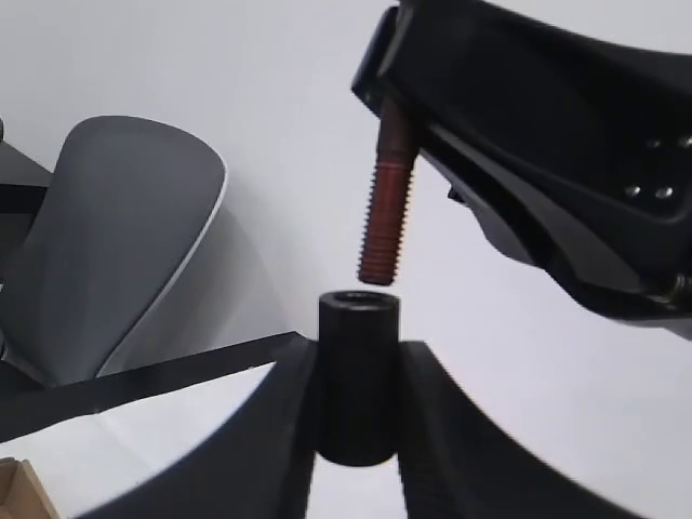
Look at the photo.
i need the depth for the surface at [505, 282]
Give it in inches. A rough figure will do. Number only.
27
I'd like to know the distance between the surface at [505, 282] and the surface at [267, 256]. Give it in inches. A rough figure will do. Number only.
16
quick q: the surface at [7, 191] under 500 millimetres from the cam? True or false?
false
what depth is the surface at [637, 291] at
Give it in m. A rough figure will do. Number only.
0.11
